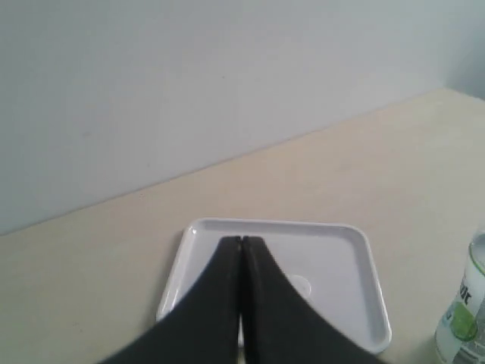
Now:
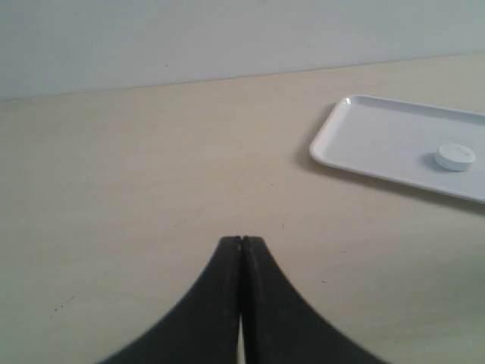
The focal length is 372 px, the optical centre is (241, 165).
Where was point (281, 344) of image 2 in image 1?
on the gripper
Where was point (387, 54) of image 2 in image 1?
[226, 156]
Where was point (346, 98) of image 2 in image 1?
[192, 227]
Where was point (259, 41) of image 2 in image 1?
[91, 175]
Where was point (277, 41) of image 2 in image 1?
[112, 170]
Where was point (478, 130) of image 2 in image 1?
[310, 243]
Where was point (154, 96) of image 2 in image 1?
out of view
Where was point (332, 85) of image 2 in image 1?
[178, 206]
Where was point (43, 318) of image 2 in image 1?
out of view
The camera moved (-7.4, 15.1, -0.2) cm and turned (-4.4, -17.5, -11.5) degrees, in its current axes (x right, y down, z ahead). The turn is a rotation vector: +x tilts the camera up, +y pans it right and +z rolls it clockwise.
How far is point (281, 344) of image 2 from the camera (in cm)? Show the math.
Match in image 1: it moves with the camera, so can't triangulate
Depth ≈ 6.4 cm
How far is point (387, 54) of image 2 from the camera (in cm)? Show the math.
Match in image 1: (226, 156)
Lens distortion: small
Corrected for the turn = (226, 156) rotated by (4.4, 17.5, 11.5) degrees = (347, 135)
Parallax in y = 135 - 54 = 81 px
Pixels from centre = 135 - 165 = -30 px
Depth = (focal length · move down - pixels from centre · move ahead) / parallax = (372 · 15.1 - (-30) · (-0.2)) / 81 = (5617.2 - 6) / 81 = 5611.2 / 81 = 69.3 cm
